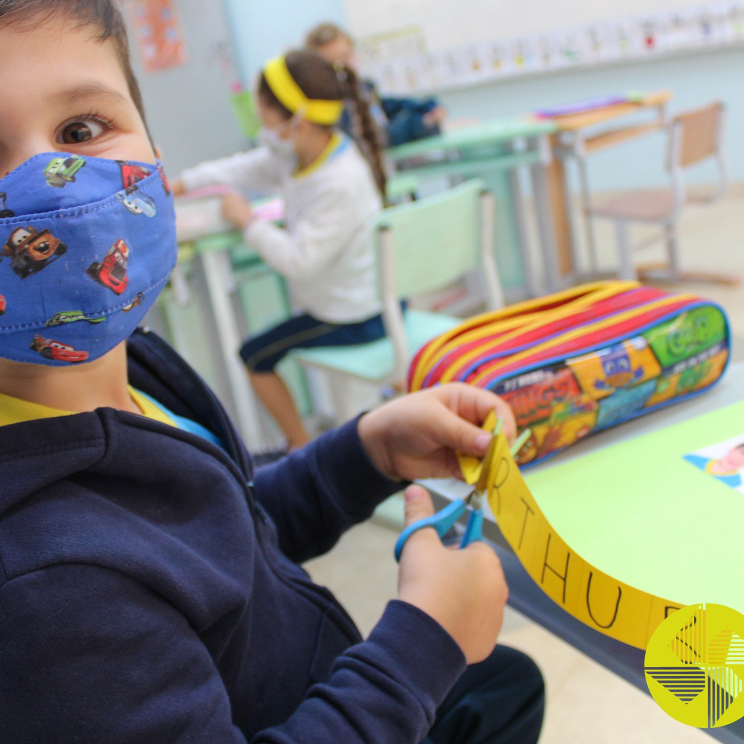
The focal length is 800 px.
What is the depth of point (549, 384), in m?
0.779
